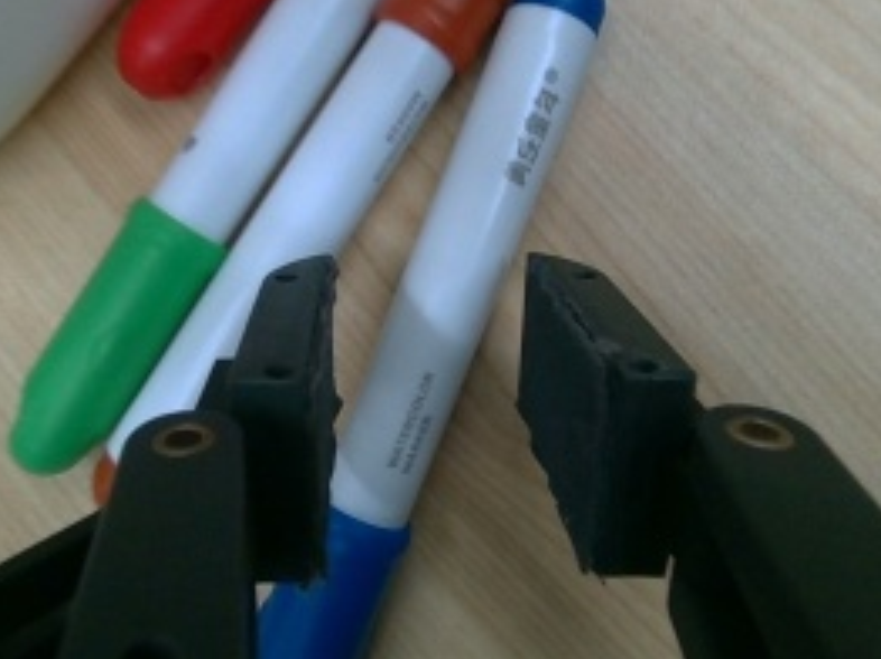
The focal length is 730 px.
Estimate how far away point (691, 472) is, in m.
0.067
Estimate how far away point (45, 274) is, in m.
0.131
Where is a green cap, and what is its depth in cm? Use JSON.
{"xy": [159, 263], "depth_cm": 11.3}
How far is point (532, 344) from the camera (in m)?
0.094
